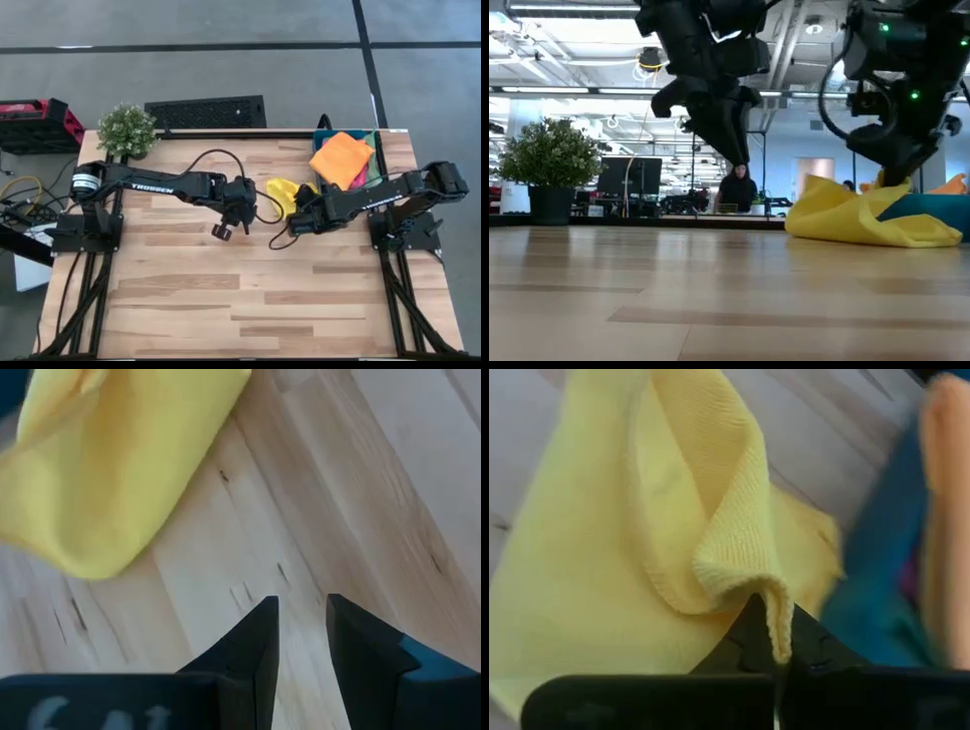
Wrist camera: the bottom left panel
(1) Along the tool's up/down axis, how far is the yellow towel at (108, 469) from the gripper's pointing line?
Options: 3.5 cm up | 3.5 cm down
Solution: 3.5 cm up
(2) Along the tool's pointing axis, how far past the tip is the yellow towel at (108, 469)?
Options: 11.7 cm | 18.8 cm
Solution: 11.7 cm
(3) What lateral offset do the fingertips have to make up to be aligned with the yellow towel at (108, 469)?
Options: 11.5 cm left | 11.5 cm right
Solution: 11.5 cm left
